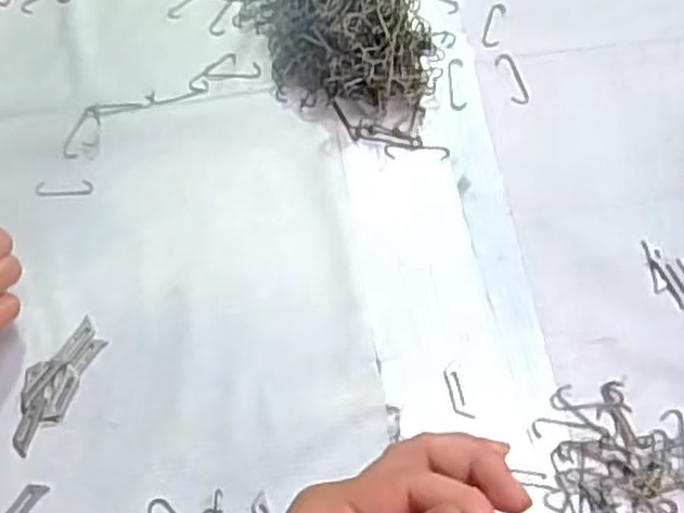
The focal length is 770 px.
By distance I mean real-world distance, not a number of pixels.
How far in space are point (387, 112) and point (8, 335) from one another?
298mm

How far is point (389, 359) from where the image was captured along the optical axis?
0.48 metres

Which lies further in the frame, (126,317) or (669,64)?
(669,64)

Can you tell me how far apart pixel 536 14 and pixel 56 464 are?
0.47 metres

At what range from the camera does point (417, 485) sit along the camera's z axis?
23.7 cm

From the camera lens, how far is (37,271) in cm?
50.3

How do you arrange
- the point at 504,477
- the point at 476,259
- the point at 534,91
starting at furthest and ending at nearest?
the point at 534,91 > the point at 476,259 > the point at 504,477

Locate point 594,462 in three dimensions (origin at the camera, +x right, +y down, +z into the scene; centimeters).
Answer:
(14.6, 12.0, 45.8)

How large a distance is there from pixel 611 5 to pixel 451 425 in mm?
352

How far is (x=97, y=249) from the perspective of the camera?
509 millimetres

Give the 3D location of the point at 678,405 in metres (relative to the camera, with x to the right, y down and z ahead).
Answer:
(0.201, 0.089, 0.475)

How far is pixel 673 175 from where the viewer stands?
0.54m

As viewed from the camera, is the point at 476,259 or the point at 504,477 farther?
the point at 476,259

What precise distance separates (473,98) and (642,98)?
119 millimetres

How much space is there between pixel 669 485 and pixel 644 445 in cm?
2.5

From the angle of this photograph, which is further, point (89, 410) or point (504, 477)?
point (89, 410)

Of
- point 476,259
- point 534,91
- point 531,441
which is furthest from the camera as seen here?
point 534,91

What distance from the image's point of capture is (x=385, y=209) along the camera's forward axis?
20.76 inches

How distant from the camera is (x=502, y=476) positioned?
250 mm

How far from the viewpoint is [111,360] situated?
1.565 ft

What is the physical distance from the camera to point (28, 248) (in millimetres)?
510

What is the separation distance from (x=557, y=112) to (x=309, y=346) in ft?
0.81

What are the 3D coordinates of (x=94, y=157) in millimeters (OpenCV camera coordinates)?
(-176, -70, 540)
